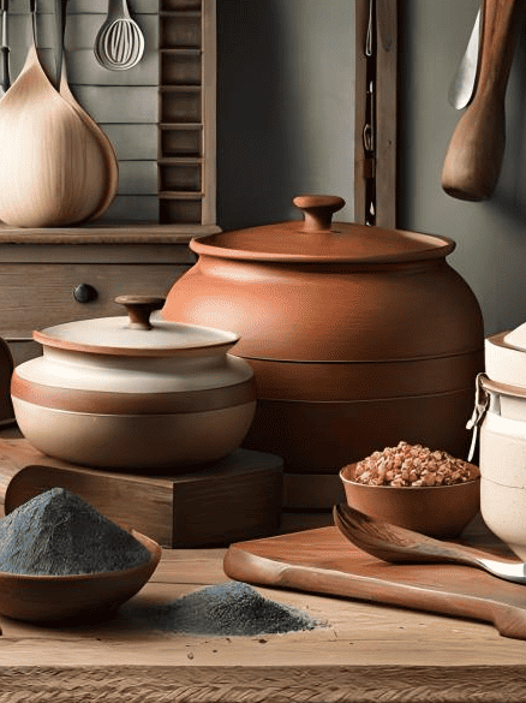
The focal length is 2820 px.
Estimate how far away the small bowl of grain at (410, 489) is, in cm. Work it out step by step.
Opposite edges: (341, 468), (478, 510)
Real span ~ 11.2 cm
Span in pixels = sqrt((478 - 341)**2 + (510 - 468)**2) = 143 px
Distance = focal length * real span / span in pixels = 2820 * 11.2 / 143 = 220.9 cm
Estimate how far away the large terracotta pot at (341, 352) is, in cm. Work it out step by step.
Opposite edges: (209, 235), (324, 509)
Real span ~ 24.4 cm
Span in pixels = sqrt((324 - 209)**2 + (509 - 235)**2) = 297 px
Distance = focal length * real span / span in pixels = 2820 * 24.4 / 297 = 231.7 cm
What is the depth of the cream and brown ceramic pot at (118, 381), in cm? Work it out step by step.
Opposite edges: (10, 381), (253, 381)
Real span ~ 18.8 cm
Span in pixels = 253 - 10 = 243 px
Distance = focal length * real span / span in pixels = 2820 * 18.8 / 243 = 218.2 cm
